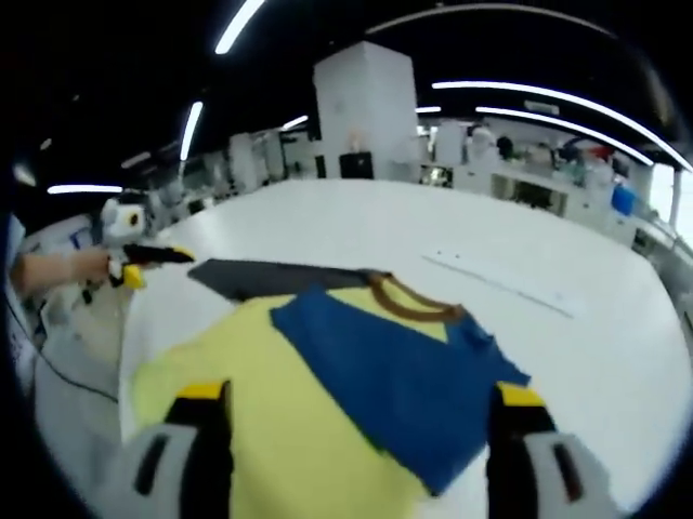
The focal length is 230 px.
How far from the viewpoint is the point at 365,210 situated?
2.213ft

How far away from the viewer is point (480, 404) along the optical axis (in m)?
0.156

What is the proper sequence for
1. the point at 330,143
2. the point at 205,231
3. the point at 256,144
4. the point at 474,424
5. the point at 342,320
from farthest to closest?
the point at 256,144, the point at 330,143, the point at 205,231, the point at 342,320, the point at 474,424

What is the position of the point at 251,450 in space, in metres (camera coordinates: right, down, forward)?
(-0.091, 0.148, 0.139)

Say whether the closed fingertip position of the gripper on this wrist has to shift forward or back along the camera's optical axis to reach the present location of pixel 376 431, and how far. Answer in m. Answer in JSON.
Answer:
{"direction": "forward", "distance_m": 0.022}

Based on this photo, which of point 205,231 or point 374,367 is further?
point 205,231

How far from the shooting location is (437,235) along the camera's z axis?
475 mm

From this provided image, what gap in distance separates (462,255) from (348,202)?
0.510 metres

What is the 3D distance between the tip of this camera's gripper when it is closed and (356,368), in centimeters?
9.0

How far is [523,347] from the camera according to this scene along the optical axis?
0.202m

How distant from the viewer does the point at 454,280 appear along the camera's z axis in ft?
1.076

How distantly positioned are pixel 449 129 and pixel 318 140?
185.5cm

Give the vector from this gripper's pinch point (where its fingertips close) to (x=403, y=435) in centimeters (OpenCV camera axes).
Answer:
(2.5, 6.6, 1.6)

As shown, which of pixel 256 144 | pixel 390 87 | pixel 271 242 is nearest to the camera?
pixel 271 242

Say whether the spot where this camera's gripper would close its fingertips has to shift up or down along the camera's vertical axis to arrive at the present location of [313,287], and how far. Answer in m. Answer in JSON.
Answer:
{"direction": "up", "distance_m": 0.043}

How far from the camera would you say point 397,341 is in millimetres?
235

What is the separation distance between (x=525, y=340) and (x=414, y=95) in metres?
3.491

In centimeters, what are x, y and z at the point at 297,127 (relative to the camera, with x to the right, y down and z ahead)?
(-147.8, -376.8, 457.1)

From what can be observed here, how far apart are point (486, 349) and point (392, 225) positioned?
39.8cm

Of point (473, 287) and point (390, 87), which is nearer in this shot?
point (473, 287)

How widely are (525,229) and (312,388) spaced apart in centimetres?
61.8

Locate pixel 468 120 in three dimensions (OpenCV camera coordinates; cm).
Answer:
(279.4, -398.9, 417.4)

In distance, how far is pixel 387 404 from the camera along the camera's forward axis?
0.562ft

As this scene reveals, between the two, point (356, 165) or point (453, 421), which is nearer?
point (453, 421)

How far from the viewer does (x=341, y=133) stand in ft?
8.186

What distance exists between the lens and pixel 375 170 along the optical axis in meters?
2.463

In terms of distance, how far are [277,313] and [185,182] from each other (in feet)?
19.587
